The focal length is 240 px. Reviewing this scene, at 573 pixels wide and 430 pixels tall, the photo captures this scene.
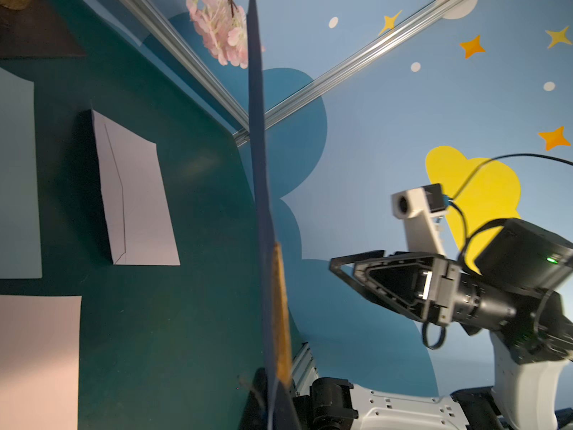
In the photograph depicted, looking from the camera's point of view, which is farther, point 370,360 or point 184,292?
point 370,360

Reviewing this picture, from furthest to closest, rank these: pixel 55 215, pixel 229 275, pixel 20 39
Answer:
1. pixel 229 275
2. pixel 20 39
3. pixel 55 215

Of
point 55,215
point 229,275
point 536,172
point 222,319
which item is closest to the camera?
point 55,215

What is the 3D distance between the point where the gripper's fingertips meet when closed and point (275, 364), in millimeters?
8

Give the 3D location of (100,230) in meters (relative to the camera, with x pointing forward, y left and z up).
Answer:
(0.270, 0.222, -0.017)

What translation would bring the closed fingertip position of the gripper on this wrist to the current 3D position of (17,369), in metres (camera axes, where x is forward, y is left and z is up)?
(0.073, 0.205, -0.055)

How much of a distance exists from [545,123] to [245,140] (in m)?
0.773

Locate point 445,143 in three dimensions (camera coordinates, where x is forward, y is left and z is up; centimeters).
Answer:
(69.2, -41.9, 17.4)

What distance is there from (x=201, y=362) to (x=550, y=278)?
0.419 metres

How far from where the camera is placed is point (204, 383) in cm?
32.6

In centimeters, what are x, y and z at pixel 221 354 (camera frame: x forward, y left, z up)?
(38.0, 11.0, -21.8)

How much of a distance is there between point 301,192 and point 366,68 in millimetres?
384

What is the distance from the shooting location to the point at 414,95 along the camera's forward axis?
0.719 metres

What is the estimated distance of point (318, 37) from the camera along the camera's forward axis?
0.638 m

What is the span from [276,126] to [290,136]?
6.1 centimetres

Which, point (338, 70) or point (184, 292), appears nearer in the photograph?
point (184, 292)

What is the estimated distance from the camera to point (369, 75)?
0.754 meters

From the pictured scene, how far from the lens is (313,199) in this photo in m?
0.781

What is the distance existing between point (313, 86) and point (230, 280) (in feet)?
1.970

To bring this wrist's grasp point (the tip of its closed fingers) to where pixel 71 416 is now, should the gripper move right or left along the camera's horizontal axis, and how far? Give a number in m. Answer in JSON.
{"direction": "left", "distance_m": 0.179}

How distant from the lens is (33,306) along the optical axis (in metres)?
0.188

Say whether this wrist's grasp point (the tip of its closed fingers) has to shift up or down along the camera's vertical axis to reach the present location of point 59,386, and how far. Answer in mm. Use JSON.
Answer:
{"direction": "down", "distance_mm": 80}

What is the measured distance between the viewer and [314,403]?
17.02 inches

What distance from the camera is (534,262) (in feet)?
0.847

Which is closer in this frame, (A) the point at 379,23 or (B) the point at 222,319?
(B) the point at 222,319

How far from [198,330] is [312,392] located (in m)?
0.262

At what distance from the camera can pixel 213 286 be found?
42.6 cm
